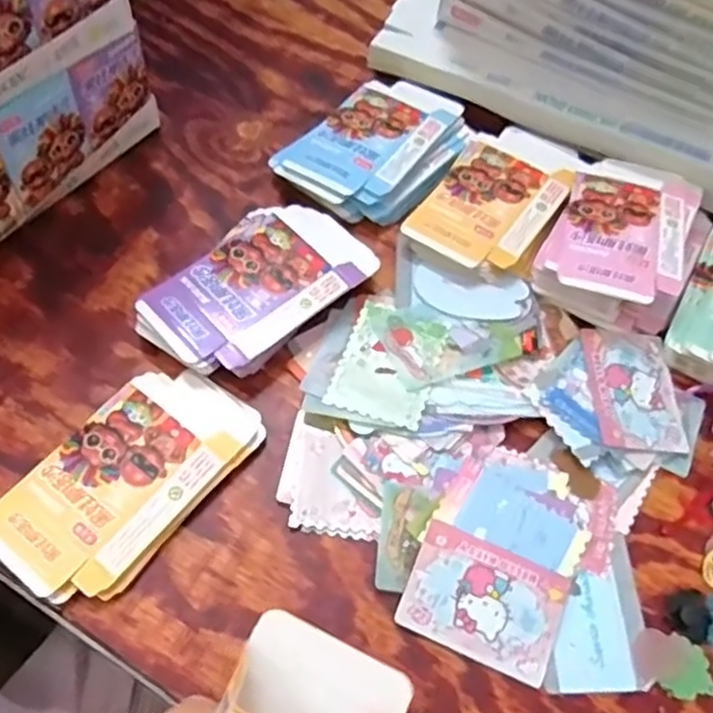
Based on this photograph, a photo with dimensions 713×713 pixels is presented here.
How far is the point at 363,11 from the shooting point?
660 millimetres

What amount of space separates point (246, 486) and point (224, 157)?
27.5 cm

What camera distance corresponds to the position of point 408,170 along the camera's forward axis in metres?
0.526

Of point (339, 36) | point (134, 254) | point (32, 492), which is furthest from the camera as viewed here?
point (339, 36)

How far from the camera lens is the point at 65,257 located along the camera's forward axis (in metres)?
0.499

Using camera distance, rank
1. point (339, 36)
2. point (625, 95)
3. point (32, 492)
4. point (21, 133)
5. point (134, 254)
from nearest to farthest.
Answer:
1. point (32, 492)
2. point (21, 133)
3. point (134, 254)
4. point (625, 95)
5. point (339, 36)

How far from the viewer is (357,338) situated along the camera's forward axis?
465 mm

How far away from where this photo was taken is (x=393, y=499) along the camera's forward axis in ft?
1.356

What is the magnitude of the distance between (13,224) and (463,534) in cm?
37.8

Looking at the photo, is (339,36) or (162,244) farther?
(339,36)

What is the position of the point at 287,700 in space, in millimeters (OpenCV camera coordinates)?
(-27, 132, 263)

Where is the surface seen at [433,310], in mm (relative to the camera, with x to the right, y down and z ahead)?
(54, -33, 479)

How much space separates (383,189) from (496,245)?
0.094 metres

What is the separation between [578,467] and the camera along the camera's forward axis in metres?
0.436

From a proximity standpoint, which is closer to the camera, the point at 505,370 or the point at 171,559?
the point at 171,559

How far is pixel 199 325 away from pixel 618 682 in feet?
1.065

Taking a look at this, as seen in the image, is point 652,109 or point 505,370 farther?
point 652,109

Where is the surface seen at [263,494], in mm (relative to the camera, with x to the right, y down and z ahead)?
(-57, 84, 420)

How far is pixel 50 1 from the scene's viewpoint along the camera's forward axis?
0.411 meters

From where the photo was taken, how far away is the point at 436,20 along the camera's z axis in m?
0.596

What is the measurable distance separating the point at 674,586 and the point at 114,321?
0.397 m

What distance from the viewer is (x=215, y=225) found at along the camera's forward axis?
0.525 metres

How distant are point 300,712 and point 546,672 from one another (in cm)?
17.8
